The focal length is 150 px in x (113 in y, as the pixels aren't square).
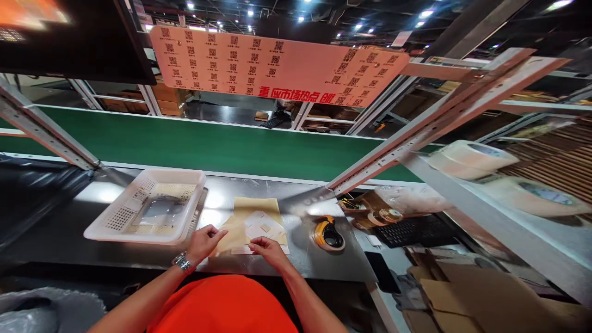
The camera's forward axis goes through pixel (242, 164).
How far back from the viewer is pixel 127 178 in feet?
3.319

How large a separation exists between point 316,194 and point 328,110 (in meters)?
1.440

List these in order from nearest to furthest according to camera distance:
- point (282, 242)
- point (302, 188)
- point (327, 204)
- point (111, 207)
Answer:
point (111, 207)
point (282, 242)
point (327, 204)
point (302, 188)

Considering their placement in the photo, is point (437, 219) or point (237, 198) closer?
point (237, 198)

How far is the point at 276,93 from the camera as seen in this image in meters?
0.422

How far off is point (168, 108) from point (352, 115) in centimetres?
204.5

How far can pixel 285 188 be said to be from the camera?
3.002 feet

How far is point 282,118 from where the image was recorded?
1.712 meters

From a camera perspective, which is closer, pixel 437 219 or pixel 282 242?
pixel 282 242

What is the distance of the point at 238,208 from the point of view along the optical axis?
29.21 inches

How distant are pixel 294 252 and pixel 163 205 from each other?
65.9 cm

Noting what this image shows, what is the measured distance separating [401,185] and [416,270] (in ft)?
1.773

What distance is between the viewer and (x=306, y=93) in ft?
1.368

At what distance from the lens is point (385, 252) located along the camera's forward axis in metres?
0.747

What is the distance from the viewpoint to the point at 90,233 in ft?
1.683

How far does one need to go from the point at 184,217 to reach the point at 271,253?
359mm

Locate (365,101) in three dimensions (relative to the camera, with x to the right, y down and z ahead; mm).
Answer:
(368, -250, 435)

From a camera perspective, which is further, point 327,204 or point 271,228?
point 327,204

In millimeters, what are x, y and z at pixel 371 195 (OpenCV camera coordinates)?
(789, 246, 893)

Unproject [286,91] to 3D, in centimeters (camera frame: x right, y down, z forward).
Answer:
(12.7, -27.8, 41.5)

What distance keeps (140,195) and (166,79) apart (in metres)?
0.663

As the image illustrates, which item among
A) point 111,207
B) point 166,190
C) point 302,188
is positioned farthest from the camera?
point 302,188

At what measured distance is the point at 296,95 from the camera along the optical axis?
0.423 meters
